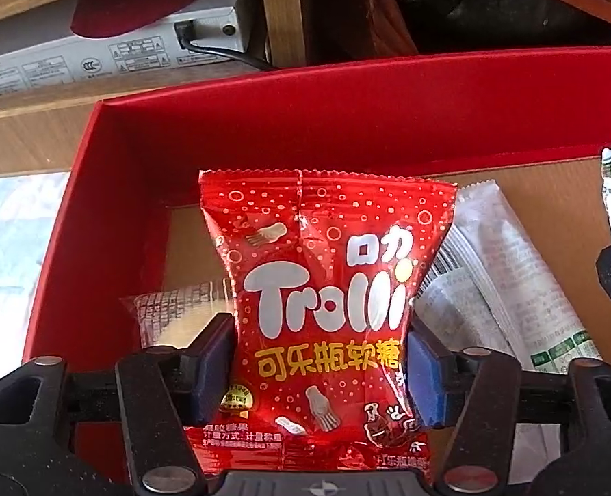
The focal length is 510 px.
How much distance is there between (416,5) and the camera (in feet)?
0.98

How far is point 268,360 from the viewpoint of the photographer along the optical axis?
0.438 ft

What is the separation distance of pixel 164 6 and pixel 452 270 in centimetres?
21.3

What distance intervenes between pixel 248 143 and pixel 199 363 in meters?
0.15

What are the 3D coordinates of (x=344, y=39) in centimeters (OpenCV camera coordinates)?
(2.5, -13.4, 30.9)

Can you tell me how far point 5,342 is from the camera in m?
0.22

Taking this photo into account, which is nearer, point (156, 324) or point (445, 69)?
point (156, 324)

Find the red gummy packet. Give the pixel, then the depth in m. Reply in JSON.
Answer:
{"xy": [324, 296], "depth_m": 0.143}

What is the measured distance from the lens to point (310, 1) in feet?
0.86

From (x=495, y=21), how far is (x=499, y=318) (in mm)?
249

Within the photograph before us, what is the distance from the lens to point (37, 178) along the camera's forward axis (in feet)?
0.96

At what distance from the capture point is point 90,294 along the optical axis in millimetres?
181

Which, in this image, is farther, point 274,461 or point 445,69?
point 445,69

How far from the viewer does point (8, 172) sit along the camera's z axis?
29.4 centimetres

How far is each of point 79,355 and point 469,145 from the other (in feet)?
0.65

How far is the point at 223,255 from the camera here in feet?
0.46

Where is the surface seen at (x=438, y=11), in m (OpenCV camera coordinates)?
(0.090, -0.160, 0.311)

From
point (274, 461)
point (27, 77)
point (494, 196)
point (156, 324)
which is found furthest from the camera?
point (27, 77)
